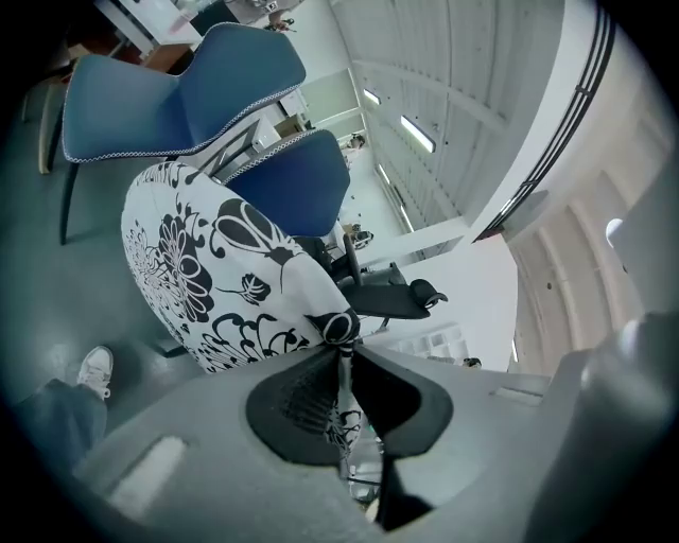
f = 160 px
Q: I'm trying to figure out if the point at x=313, y=151 or the point at x=412, y=159 is closer to the camera. Which?
A: the point at x=313, y=151
Q: From where this photo was taken, how far away is the point at x=323, y=224? No need to be exact. Write numbers in words.
A: sixty-two centimetres
Q: Tell me how far into the scene the point at x=313, y=147 sits, measured from the camera. No need to be exact. Write numbers in words.
A: thirty-five centimetres
Q: Estimate the distance between the camera and the point at x=470, y=245. No need to be exact. Write numbers in words.
A: two hundred seventy-two centimetres
